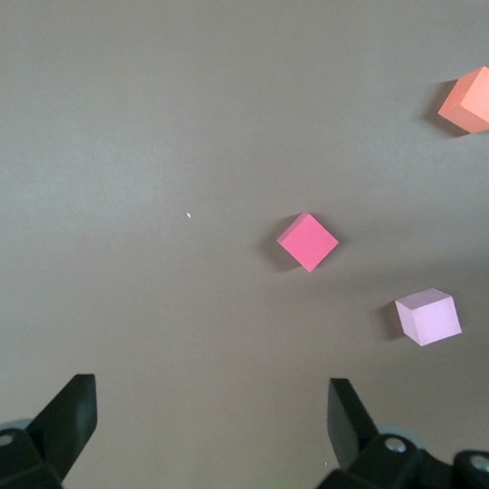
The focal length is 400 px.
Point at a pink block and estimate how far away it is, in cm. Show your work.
Pixel: (306, 238)
Edge pixels: (291, 225), (324, 257)
Size in the image = sqrt((324 - 291)**2 + (257 - 225)**2) = 46 px
Physical size ~ 6.5 cm
Distance = focal length * physical size / size in the image = 400 * 6.5 / 46 = 56.5 cm
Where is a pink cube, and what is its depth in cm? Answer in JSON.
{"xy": [482, 96], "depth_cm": 54.2}
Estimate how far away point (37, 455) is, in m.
0.099
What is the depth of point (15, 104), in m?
0.590
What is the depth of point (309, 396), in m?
0.654
